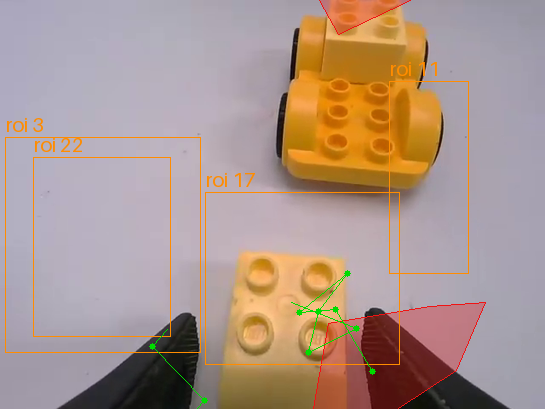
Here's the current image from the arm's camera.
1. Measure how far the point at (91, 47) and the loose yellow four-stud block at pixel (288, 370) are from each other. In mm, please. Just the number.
209
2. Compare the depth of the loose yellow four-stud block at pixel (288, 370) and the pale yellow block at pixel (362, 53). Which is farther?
pale yellow block
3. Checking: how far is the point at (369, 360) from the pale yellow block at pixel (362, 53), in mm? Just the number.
112
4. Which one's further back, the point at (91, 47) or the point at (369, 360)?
point at (91, 47)
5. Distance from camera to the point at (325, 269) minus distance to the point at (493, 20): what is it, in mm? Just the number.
-115
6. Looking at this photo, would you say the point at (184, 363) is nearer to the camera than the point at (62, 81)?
yes
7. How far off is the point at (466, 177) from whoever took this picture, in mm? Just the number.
142
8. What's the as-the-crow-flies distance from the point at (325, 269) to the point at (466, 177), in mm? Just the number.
88
